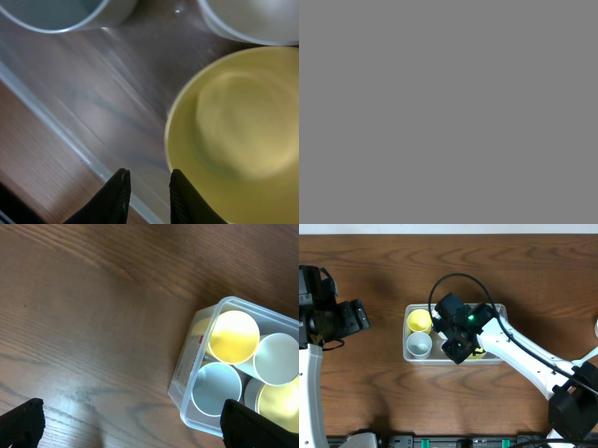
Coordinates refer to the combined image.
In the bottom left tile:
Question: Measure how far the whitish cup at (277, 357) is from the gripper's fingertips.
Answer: 11.6 inches

